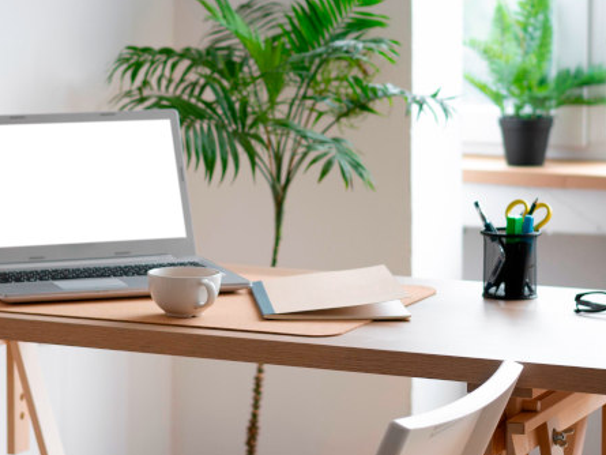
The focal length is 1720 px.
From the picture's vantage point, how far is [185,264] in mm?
2726

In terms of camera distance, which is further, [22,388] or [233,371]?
[233,371]

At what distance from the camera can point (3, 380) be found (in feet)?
10.9

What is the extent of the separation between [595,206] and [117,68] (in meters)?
1.13

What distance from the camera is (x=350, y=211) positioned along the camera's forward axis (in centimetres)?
360

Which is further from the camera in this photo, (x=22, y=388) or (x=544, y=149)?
(x=544, y=149)

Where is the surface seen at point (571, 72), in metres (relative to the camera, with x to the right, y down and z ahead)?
(0.63, -0.36, 4.03)

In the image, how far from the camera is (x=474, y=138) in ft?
13.8

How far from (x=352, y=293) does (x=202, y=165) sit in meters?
1.20

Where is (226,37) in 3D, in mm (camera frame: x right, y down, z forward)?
(-161, -400, 3603)

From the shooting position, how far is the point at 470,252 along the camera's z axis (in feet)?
13.6

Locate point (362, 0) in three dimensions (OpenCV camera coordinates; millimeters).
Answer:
(113, -429, 3237)

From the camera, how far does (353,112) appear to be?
129 inches

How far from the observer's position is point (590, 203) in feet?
12.7

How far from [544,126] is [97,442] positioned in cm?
125

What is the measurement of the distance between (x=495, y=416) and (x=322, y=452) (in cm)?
172

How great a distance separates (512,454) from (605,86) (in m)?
1.94

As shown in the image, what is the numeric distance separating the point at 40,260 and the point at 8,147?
0.19 m

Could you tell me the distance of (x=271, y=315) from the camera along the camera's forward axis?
246 centimetres

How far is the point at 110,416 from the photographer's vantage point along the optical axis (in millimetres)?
3665
